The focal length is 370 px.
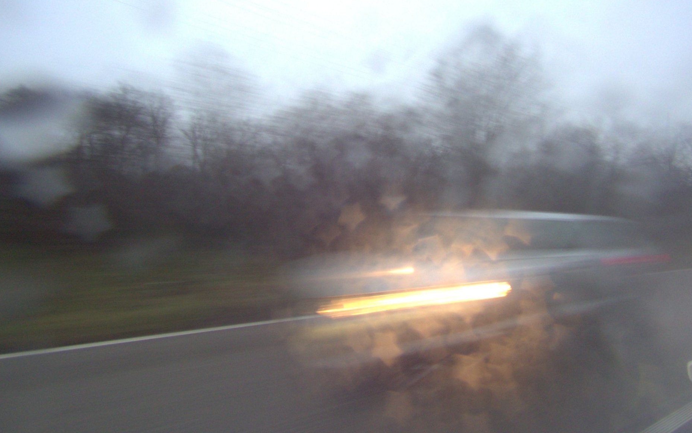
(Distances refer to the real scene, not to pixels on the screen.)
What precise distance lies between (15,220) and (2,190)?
0.75 metres

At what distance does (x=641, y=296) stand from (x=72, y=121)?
36.3 feet

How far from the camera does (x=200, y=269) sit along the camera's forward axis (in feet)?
26.6

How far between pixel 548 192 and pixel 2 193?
62.9 ft

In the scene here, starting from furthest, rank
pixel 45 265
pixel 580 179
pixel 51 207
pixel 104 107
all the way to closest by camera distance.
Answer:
pixel 580 179 → pixel 104 107 → pixel 51 207 → pixel 45 265

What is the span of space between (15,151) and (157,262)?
11.7ft

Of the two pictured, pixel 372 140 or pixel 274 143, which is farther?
pixel 372 140

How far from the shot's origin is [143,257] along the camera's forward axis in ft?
25.9

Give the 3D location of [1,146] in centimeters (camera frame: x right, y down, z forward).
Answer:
(-683, -133, 735)

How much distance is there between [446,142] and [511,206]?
15.5ft

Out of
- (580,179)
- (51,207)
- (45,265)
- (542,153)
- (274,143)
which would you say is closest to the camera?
(45,265)

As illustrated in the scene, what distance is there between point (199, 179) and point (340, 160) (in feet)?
13.7

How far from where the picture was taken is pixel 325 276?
29.4 feet

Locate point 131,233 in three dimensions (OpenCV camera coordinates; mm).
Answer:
(-4877, 379, 8423)

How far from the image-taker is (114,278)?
7186 mm

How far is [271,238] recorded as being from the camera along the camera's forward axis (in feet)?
32.3

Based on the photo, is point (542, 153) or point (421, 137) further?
point (542, 153)

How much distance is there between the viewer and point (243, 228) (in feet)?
31.9

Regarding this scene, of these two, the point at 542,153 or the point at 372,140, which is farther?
the point at 542,153

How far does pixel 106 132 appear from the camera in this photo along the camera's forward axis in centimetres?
831

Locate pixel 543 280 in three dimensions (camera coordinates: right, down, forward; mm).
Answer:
(2123, 662, 3944)

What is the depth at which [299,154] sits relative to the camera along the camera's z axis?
1024 centimetres

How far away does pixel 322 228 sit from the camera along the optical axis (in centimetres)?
1032
